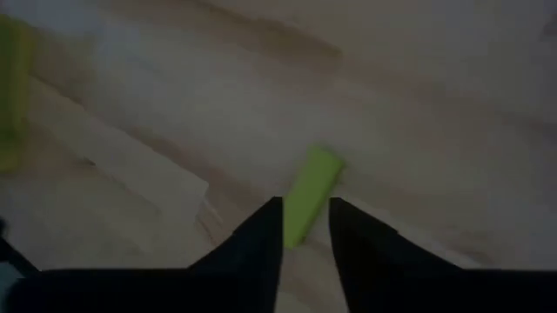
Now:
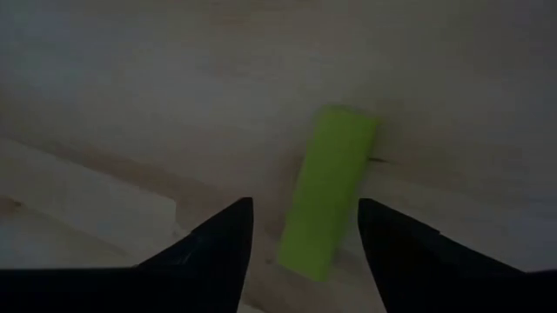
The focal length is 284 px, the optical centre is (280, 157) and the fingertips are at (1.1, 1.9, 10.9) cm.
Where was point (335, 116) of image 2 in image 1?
[320, 154]
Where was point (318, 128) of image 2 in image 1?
[308, 158]
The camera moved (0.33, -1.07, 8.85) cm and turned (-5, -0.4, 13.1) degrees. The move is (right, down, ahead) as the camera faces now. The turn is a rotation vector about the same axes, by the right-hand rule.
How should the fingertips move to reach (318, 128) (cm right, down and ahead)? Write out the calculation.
Same point in image 1: (308, 158)
Lens distortion: small, but the parallax is too slight for a reliable depth
Depth ≈ 11.8 cm
Right of the camera = (x - centre x) · depth / focal length = (318 - 280) · 11.8 / 284 = 1.6 cm
Down from the camera = (y - centre y) · depth / focal length = (128 - 157) · 11.8 / 284 = -1.2 cm
From the fingertips = (right, down, depth) - fingertips = (1.6, -1.2, 11.8) - (1.1, 1.9, 10.9) = (0.5, -3.1, 0.9) cm
Would closing now pinch that exact spot? no
